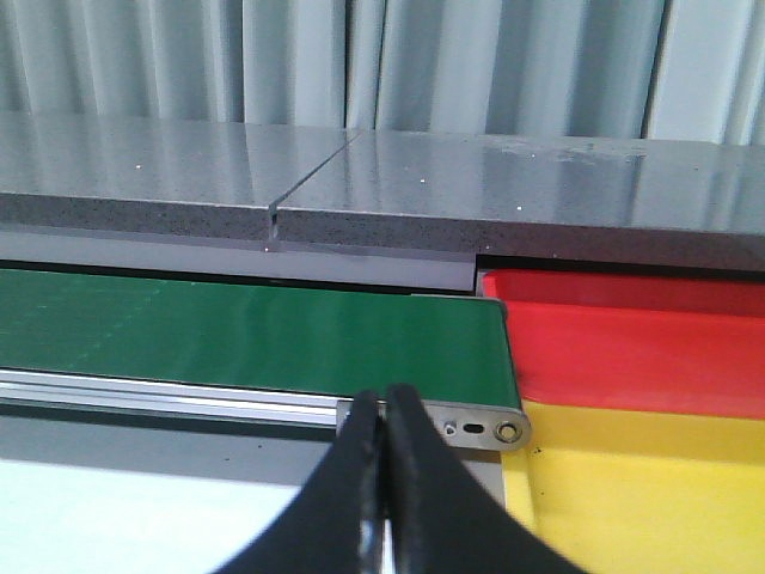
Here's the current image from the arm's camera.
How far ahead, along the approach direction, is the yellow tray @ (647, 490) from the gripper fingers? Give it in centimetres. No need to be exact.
That'd be 21 cm.
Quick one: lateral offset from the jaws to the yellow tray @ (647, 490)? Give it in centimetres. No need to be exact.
Best guess: 16 cm to the right.
